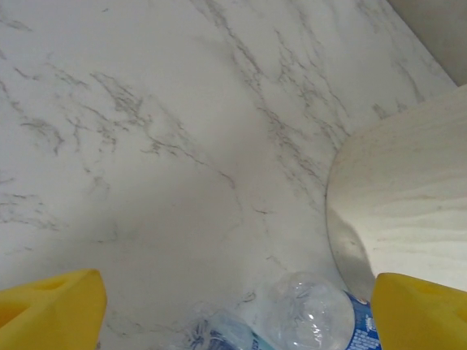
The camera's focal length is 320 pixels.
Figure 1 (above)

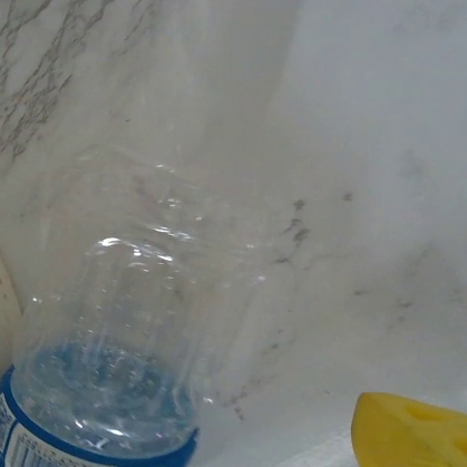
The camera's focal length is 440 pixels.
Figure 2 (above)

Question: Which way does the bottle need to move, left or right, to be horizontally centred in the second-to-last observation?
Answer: left

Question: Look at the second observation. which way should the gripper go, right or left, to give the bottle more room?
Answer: right

